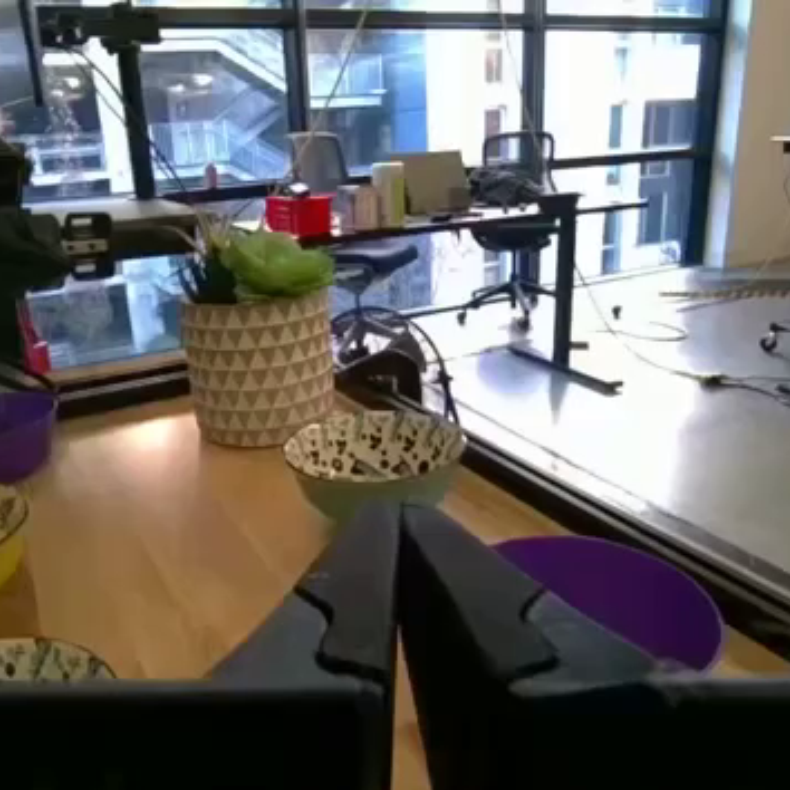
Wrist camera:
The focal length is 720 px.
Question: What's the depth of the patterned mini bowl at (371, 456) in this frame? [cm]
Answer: 53.7 cm

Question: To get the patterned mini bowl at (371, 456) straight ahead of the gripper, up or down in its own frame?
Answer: down

